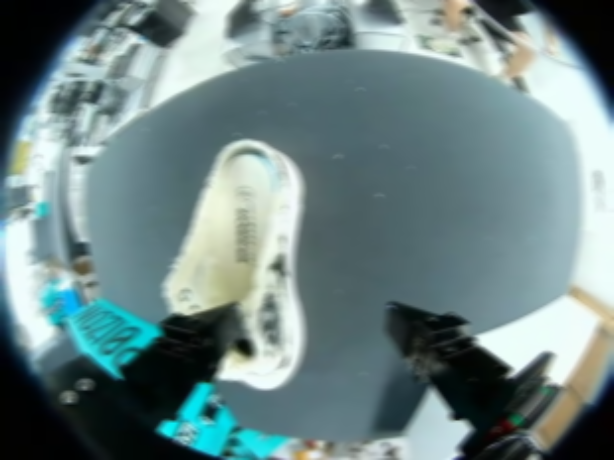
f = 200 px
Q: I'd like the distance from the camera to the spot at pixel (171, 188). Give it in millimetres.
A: 207 mm
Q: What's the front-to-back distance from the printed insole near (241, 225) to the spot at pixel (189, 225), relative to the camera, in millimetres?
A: 44 mm
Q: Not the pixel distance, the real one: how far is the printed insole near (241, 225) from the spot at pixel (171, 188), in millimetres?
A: 134 mm
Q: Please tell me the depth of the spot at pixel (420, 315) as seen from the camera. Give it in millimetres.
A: 84 mm
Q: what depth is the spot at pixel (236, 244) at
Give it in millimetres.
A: 175 mm
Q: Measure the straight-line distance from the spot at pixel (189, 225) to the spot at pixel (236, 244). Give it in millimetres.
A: 89 mm
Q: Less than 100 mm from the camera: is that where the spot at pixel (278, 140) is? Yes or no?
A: no
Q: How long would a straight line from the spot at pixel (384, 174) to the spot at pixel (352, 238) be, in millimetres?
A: 67 mm
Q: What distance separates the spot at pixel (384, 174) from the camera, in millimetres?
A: 175 mm
